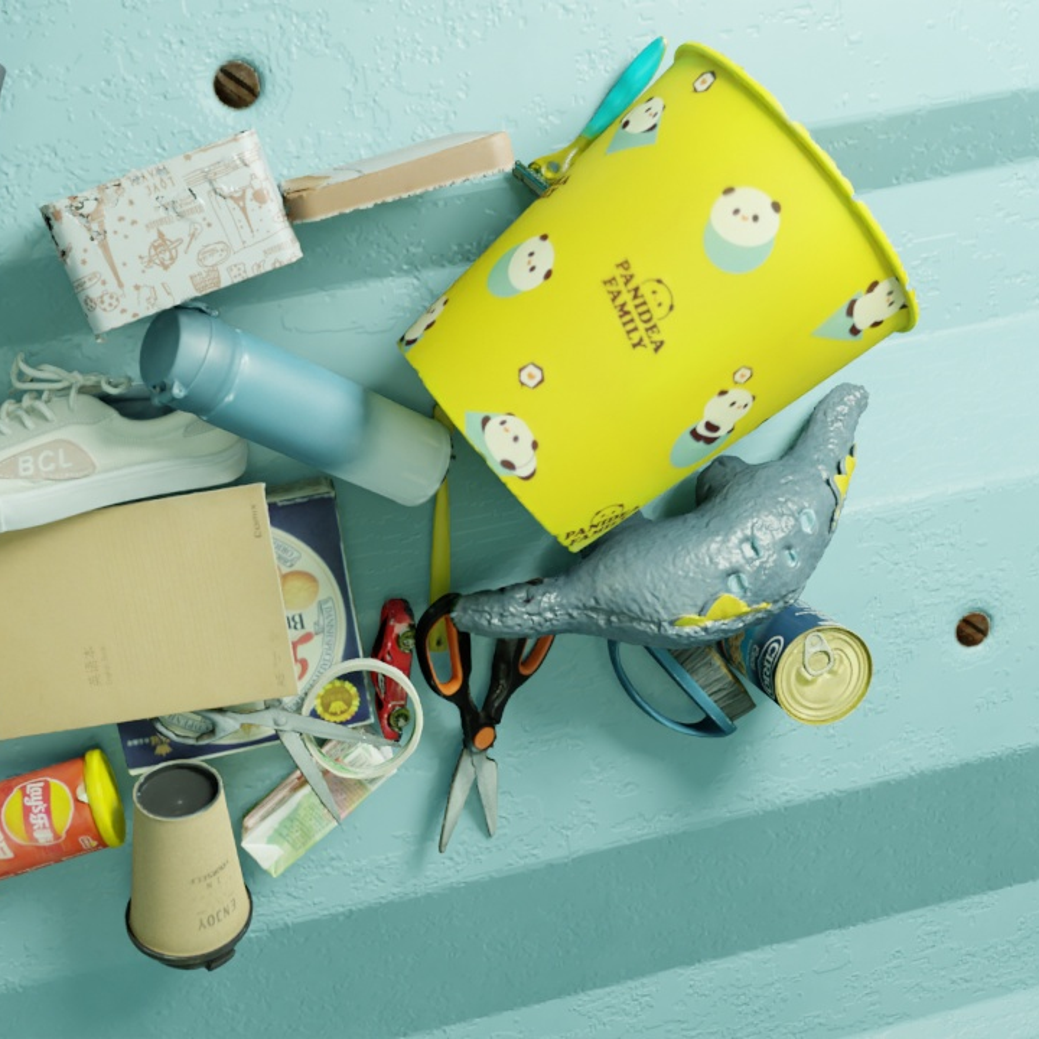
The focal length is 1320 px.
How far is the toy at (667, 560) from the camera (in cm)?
93.2
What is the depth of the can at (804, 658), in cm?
98.6
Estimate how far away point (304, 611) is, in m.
0.917
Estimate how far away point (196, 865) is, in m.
0.897
